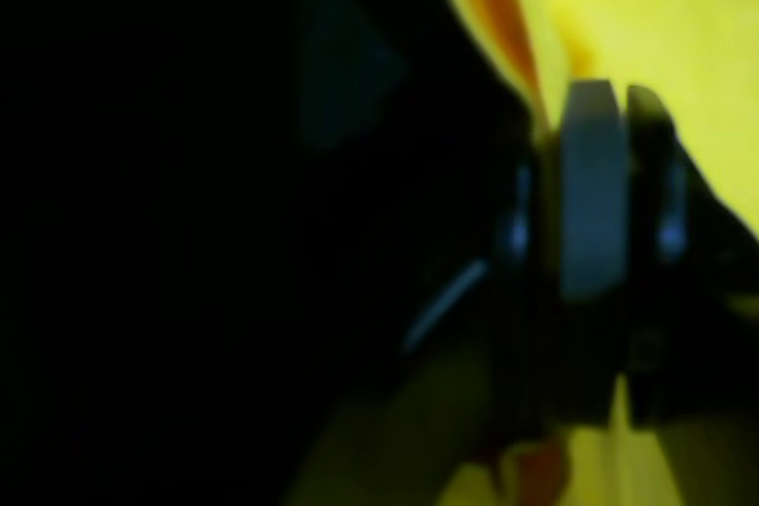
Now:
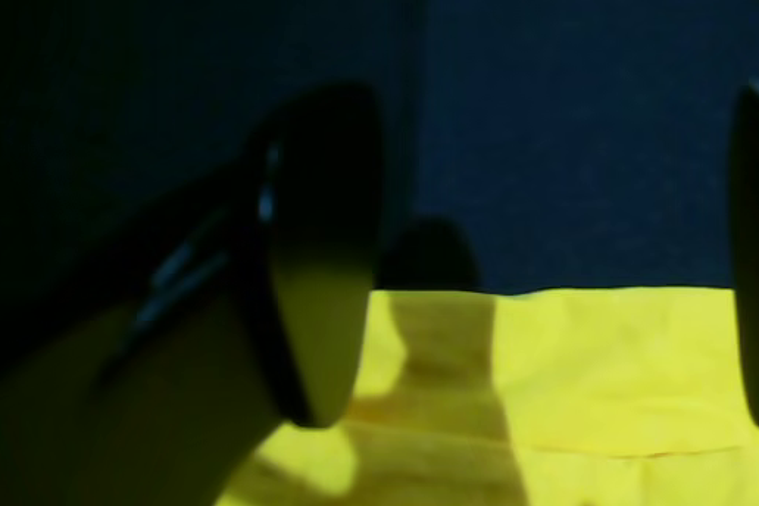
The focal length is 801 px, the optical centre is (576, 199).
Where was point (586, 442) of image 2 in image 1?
out of view
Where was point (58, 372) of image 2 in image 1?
on the gripper
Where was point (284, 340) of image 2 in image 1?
on the gripper
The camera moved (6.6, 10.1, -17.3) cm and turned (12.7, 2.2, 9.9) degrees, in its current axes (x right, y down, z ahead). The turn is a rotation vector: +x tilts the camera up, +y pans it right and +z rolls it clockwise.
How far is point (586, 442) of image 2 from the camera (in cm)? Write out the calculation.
Same point in image 1: out of view, so can't triangulate
Estimated depth: about 21.8 cm
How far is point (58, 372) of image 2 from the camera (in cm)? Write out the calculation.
Same point in image 1: it moves with the camera, so can't triangulate
Estimated depth: about 6.0 cm
